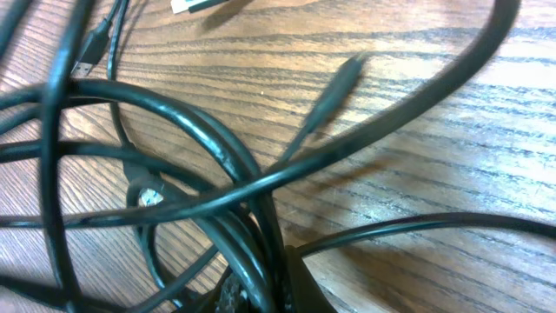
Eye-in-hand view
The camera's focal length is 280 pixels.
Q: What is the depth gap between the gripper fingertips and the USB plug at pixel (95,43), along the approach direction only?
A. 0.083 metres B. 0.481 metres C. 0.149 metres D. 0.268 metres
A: C
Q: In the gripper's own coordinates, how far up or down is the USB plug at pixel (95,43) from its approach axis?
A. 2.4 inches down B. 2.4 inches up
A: B
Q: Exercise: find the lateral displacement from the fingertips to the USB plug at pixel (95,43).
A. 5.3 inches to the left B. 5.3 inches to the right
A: A
